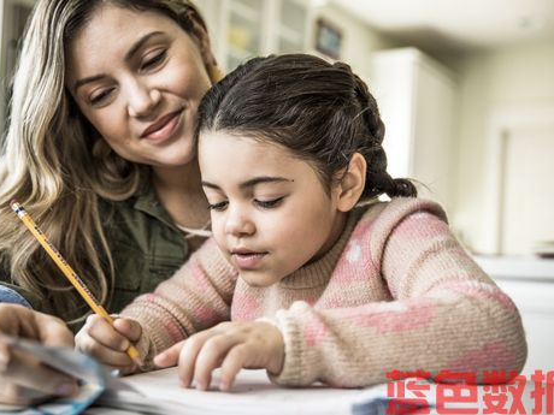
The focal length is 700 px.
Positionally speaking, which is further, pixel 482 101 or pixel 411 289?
pixel 482 101

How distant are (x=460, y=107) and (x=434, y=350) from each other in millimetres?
5906

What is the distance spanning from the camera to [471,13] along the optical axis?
5.24m

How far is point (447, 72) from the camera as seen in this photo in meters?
6.02

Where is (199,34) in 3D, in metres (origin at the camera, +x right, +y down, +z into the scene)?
(-0.14, -0.31, 1.24)

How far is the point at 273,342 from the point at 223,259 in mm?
390

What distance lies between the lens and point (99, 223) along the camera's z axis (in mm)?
1148

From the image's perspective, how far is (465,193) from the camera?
628 cm

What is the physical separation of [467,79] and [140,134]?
18.5ft

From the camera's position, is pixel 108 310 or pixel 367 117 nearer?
pixel 367 117

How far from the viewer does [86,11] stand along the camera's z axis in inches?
42.0

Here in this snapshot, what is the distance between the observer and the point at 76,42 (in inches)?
41.6

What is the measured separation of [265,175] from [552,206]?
562 centimetres

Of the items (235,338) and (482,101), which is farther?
(482,101)

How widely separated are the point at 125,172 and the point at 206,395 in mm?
738

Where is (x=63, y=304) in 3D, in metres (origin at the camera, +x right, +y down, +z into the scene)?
(-0.34, 0.15, 1.10)

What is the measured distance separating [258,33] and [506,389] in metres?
3.50

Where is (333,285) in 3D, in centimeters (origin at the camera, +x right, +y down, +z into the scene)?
(7, 10, 88)

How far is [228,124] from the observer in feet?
2.79

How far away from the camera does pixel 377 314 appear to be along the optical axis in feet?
2.13

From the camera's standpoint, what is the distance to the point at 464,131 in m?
6.24

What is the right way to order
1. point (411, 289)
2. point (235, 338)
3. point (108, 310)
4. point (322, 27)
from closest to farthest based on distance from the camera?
point (235, 338), point (411, 289), point (108, 310), point (322, 27)

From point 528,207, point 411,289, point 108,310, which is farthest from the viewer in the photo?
point 528,207
